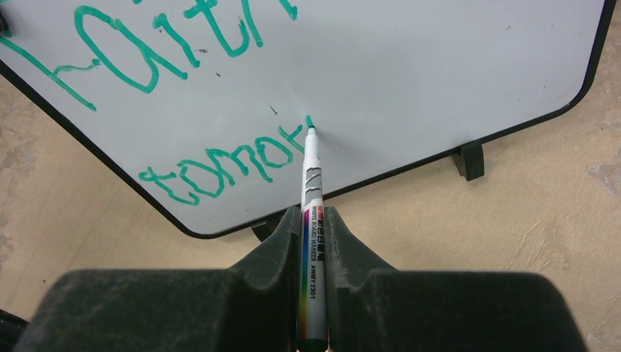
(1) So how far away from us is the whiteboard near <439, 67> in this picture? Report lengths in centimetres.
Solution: 17.9
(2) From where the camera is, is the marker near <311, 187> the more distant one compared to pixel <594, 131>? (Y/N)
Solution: N.
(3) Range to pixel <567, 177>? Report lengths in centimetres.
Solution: 22.9
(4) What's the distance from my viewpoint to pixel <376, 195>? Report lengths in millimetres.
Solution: 255
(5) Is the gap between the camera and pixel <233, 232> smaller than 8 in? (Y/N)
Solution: N.
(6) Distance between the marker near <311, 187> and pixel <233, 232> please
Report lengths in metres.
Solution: 0.143
